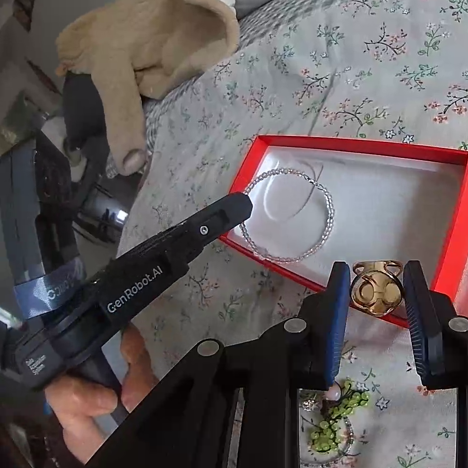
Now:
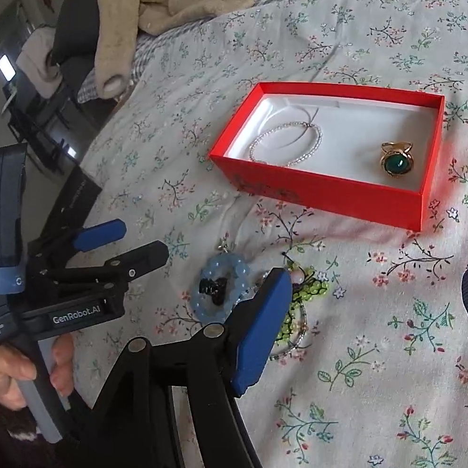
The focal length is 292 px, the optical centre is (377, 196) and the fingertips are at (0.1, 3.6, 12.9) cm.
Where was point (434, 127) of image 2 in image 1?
[459, 188]
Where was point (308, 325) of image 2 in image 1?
[355, 434]
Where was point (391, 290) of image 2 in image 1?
[438, 400]
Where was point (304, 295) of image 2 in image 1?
[344, 410]
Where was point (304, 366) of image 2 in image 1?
out of view
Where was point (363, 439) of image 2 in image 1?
out of view
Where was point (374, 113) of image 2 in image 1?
[386, 170]
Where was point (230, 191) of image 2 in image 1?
[252, 286]
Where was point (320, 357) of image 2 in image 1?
[370, 466]
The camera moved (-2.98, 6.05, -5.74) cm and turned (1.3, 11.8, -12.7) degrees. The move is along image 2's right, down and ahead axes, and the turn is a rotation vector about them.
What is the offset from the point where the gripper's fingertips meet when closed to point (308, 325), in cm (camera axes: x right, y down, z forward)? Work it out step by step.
Match in image 1: (355, 434)
Lens distortion: too large to triangulate
Depth by eye ~ 19.1 cm
Right of the camera ~ -5.0 cm
Down from the camera ~ 9.2 cm
From the fingertips = (right, down, depth) - fingertips = (-5.0, 9.2, 19.1) - (0.1, 3.6, 12.9) = (-5.1, 5.6, 6.2) cm
Between the fingers? no
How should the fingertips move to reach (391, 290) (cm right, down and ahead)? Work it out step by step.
Match in image 1: (438, 400)
Lens distortion: too large to triangulate
Depth by eye ~ 19.7 cm
Right of the camera ~ 0.9 cm
Down from the camera ~ 6.6 cm
From the fingertips = (right, down, depth) - fingertips = (0.9, 6.6, 19.7) - (0.1, 3.6, 12.9) = (0.8, 3.0, 6.8) cm
Between the fingers? no
